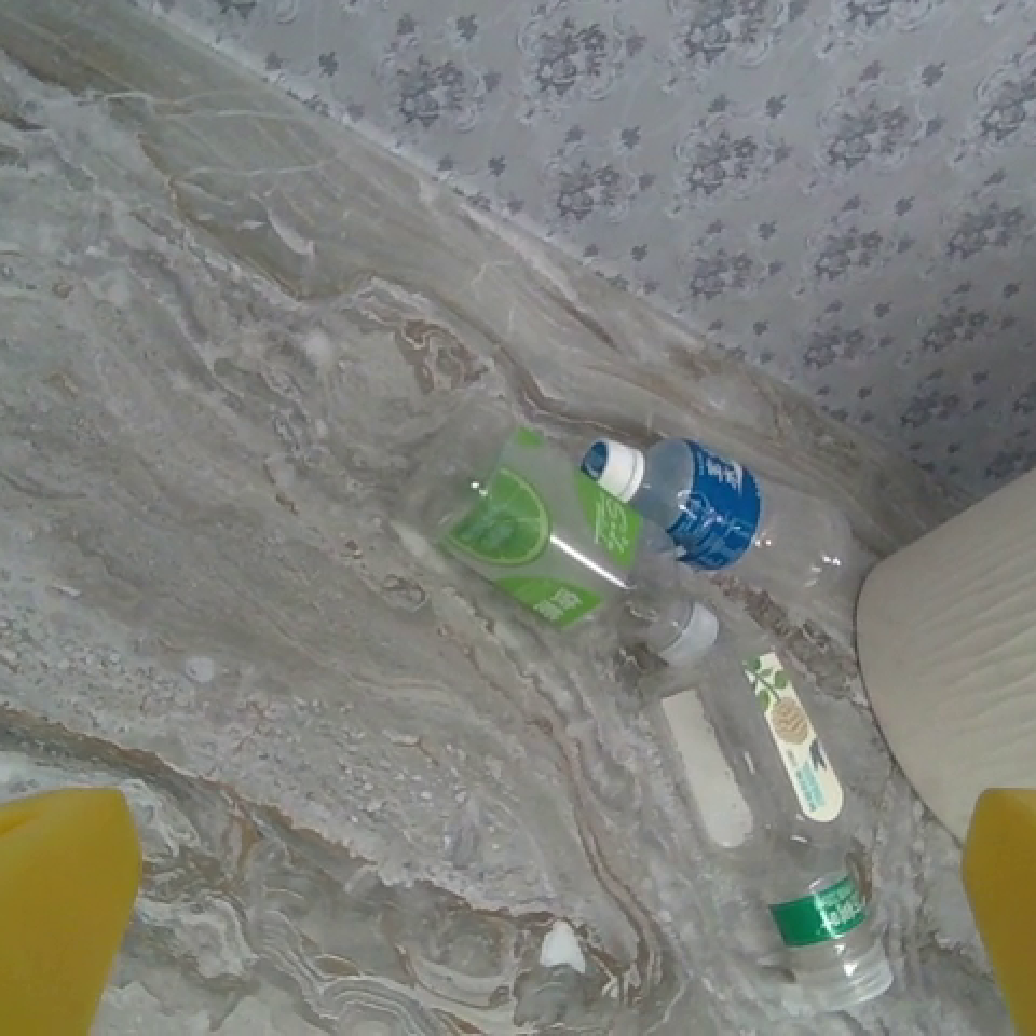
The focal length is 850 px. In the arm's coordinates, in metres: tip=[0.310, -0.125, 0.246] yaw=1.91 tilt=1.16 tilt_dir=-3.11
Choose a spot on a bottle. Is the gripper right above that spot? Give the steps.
Bottle: at (793, 814)
Where the gripper would land: (116, 1008)
Offset right in the picture: about 0.244 m
Offset up in the picture: about 0.082 m
Picture right, in the arm's axes = (cos(yaw), sin(yaw)) = (cos(1.91), sin(1.91)) = (-0.333, 0.943)
Picture up, in the arm's axes = (-sin(yaw), cos(yaw)) = (-0.943, -0.333)
Move = offset right * picture right + offset up * picture up = 0.244 * (-0.333, 0.943) + 0.082 * (-0.943, -0.333) = (-0.159, 0.203) m
New position = tip + move = (0.310, -0.125) + (-0.159, 0.203) = (0.151, 0.078) m
Length of the move = sqrt((-0.159)^2 + 0.203^2) = 0.258 m
Lined up (within 0.02 m)? 0.258 >= 0.02, so no
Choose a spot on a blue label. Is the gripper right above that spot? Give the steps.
Blue label: at (721, 508)
Where the gripper would land: (116, 1008)
Offset right in the picture: about 0.217 m
Offset up in the picture: about 0.230 m
Picture right, in the arm's axes = (cos(yaw), sin(yaw)) = (cos(1.91), sin(1.91)) = (-0.333, 0.943)
Picture up, in the arm's axes = (-sin(yaw), cos(yaw)) = (-0.943, -0.333)
Move = offset right * picture right + offset up * picture up = 0.217 * (-0.333, 0.943) + 0.230 * (-0.943, -0.333) = (-0.289, 0.128) m
New position = tip + move = (0.310, -0.125) + (-0.289, 0.128) = (0.021, 0.003) m
Length of the move = sqrt((-0.289)^2 + 0.128^2) = 0.316 m
Lined up (within 0.02 m)? 0.316 >= 0.02, so no
